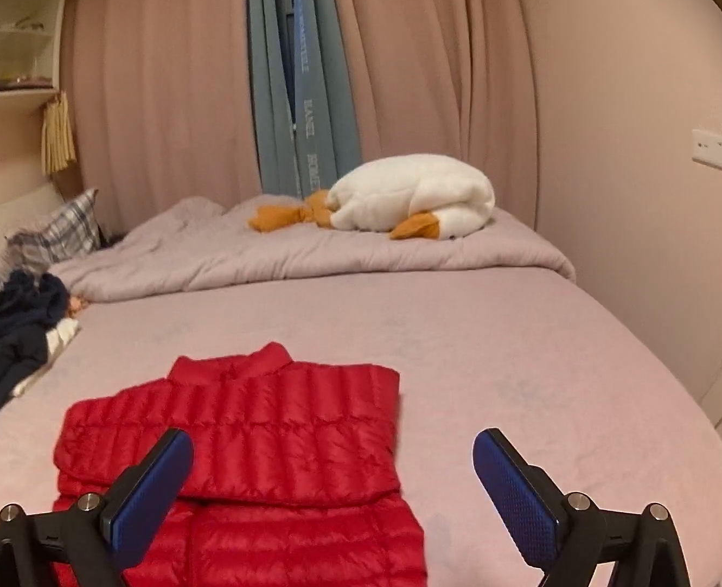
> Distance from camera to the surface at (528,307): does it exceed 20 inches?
yes
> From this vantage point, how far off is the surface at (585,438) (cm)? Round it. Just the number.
31
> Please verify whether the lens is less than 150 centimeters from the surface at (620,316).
yes
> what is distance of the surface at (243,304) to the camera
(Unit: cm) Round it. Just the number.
70
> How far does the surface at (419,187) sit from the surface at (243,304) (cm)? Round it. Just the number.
52
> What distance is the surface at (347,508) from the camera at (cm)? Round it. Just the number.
25
